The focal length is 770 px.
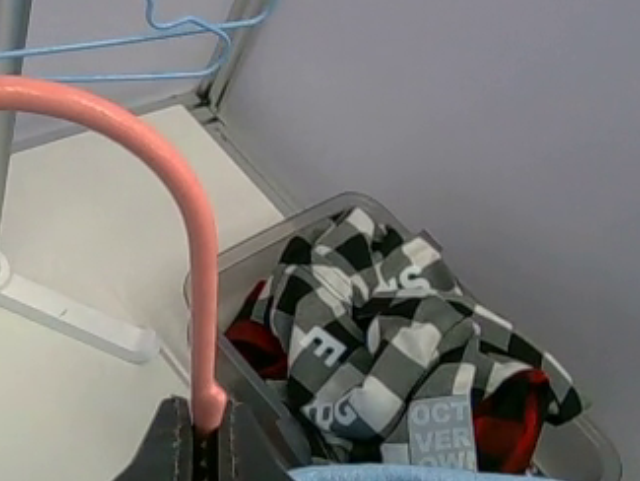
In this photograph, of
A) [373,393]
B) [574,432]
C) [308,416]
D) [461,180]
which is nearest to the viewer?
[373,393]

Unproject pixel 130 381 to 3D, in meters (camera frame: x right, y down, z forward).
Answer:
(-0.182, 0.136, 0.719)

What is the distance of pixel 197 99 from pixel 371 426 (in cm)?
60.3

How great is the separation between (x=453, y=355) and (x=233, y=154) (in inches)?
19.18

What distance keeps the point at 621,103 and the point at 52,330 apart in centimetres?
57.7

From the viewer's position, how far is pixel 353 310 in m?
0.741

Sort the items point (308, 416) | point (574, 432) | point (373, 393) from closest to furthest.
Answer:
point (373, 393) < point (308, 416) < point (574, 432)

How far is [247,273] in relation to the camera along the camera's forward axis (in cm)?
80.2

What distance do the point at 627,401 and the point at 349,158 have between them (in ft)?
1.387

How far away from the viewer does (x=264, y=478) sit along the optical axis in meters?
0.100

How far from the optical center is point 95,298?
30.08 inches

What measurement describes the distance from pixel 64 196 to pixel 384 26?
1.326ft

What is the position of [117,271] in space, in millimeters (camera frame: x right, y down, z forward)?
(-216, 32, 800)

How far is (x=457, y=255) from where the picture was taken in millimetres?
931

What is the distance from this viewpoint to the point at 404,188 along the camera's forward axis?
949 millimetres

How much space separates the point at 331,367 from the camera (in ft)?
2.302

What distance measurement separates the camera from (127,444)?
2.211 ft

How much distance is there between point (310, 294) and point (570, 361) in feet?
1.078

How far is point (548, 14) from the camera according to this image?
2.570 ft

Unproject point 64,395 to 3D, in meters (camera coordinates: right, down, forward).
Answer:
(-0.236, 0.142, 0.678)

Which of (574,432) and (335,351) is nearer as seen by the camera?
(335,351)

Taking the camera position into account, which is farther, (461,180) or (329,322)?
(461,180)

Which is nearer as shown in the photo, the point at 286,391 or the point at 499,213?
the point at 286,391
